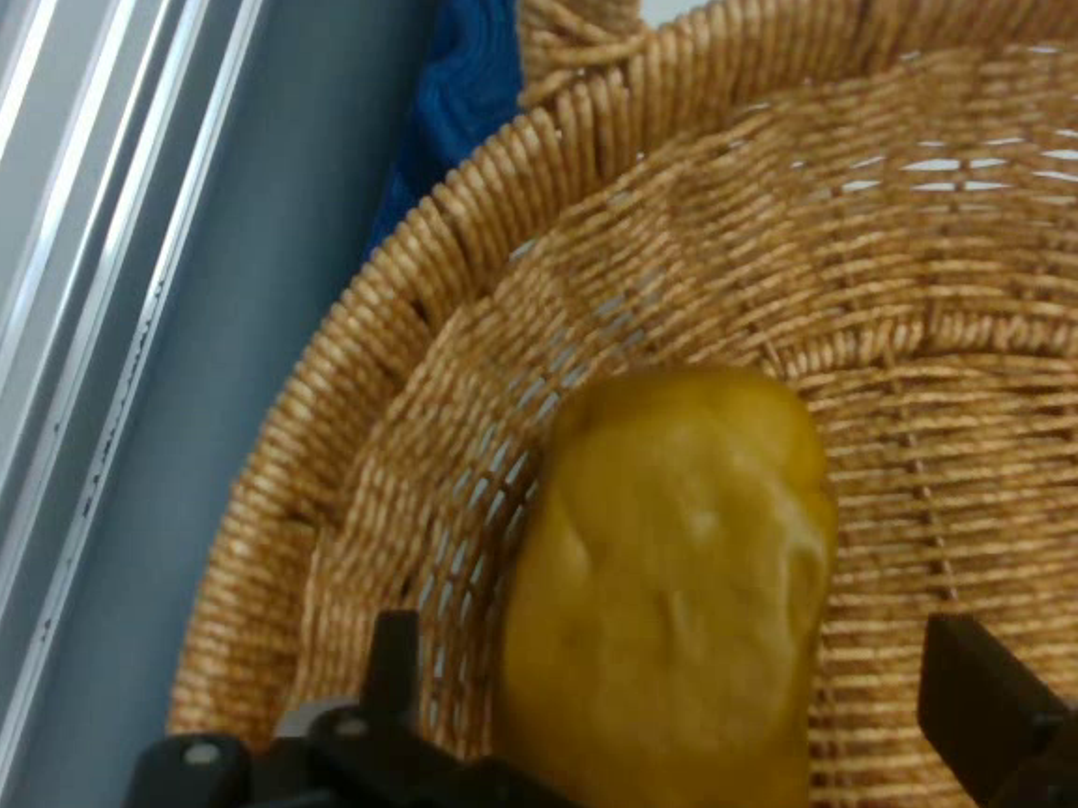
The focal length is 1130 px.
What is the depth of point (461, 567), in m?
0.22
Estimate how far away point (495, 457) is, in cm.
21.7
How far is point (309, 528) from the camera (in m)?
0.19
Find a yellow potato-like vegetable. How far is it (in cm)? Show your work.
Position in the image: (676, 591)
Edge pixels: (506, 581), (822, 611)
Size in pixels = √((822 - 506)² + (611 - 581)²) = 317 px
Actual size ≈ 5.1 cm
Depth = focal length × actual size / size in pixels = 1130 × 5.1 / 317 = 18.2 cm
